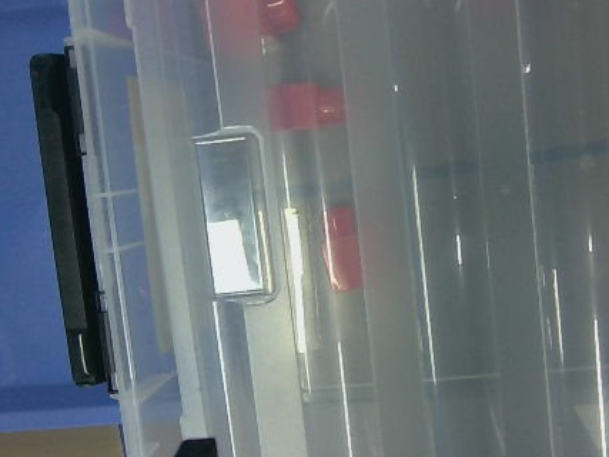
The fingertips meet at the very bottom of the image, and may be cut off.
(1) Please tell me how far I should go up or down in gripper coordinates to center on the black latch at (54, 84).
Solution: 0.102 m up
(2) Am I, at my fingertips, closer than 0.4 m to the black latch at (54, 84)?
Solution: yes
